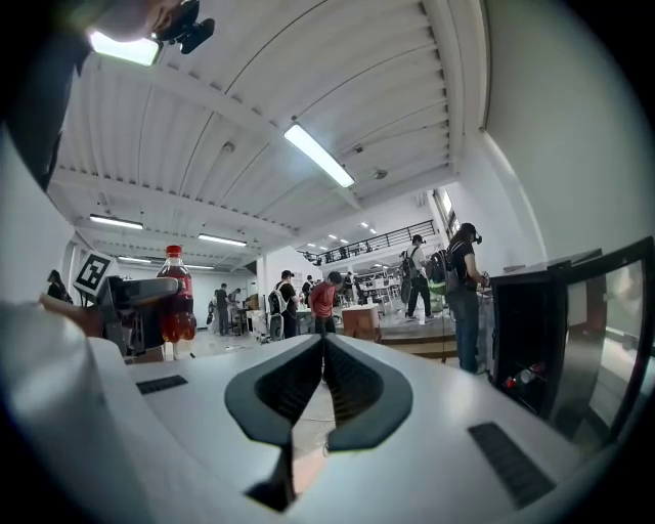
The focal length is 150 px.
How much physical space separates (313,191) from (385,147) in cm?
132.5

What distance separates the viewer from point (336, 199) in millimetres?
2818

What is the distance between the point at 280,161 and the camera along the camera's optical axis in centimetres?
177.2

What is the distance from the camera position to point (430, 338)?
1.951m

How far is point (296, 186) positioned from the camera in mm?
2329

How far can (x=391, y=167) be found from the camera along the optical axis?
6.848 feet

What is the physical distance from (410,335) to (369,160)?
9.063ft

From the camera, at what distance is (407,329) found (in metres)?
2.465

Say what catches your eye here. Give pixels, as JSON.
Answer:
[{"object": "bottle", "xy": [175, 302]}]

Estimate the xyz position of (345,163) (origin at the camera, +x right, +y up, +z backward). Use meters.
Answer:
(0.247, 1.384, -1.962)

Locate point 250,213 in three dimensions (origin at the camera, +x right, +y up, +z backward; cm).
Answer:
(-153.9, 96.1, -282.7)

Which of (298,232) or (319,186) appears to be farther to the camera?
(298,232)

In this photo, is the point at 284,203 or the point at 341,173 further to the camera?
the point at 284,203

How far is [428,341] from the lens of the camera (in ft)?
6.472

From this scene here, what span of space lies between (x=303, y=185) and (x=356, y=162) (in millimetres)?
897

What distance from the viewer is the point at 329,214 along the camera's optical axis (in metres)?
3.338

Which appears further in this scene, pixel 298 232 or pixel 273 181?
pixel 298 232

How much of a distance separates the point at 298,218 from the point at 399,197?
2124 millimetres
